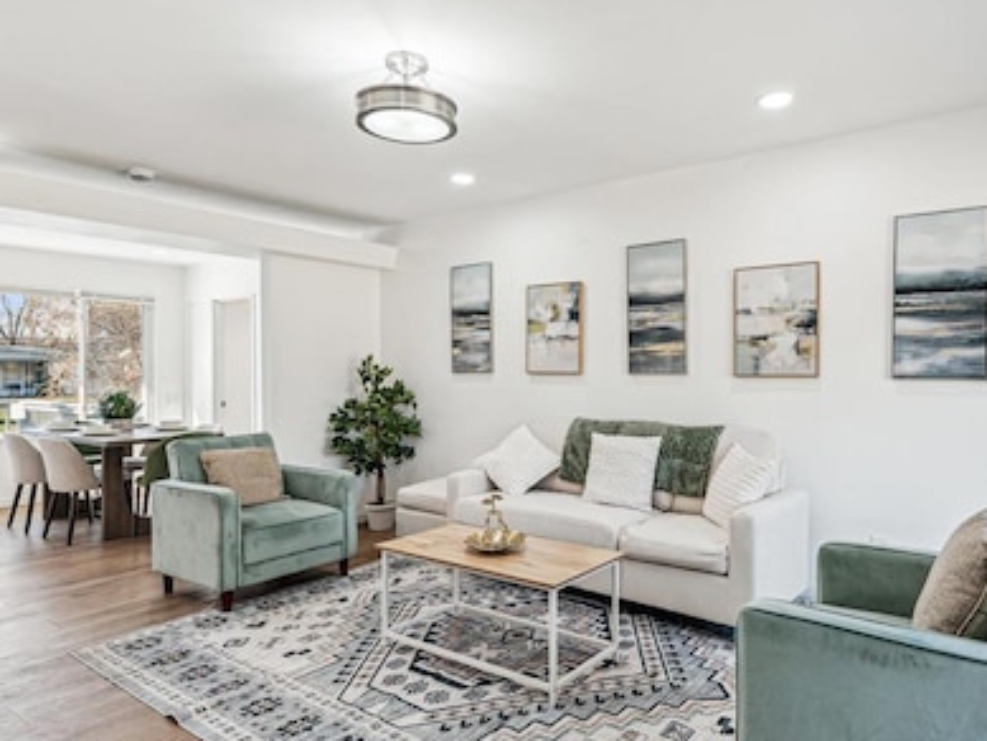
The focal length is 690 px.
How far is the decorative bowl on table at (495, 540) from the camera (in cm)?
317.0
